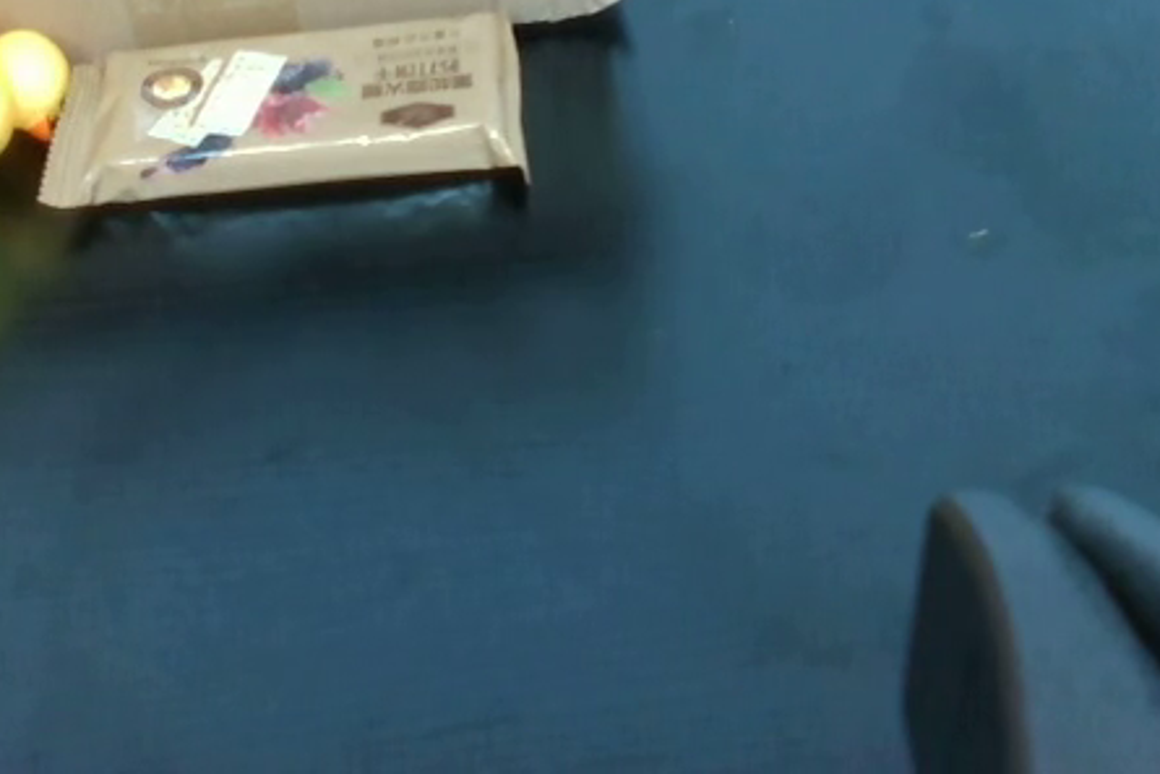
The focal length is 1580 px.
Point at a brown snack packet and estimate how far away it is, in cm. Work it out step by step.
Pixel: (418, 97)
Edges: (58, 132), (520, 91)
Span in pixels = √((520 − 58)² + (132 − 91)²) = 464 px
Actual span ≈ 13.5 cm
Depth = focal length × actual span ÷ span in pixels = 1580 × 13.5 ÷ 464 = 46.0 cm
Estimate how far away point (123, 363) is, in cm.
41.2
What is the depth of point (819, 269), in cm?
40.9
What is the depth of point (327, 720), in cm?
33.1
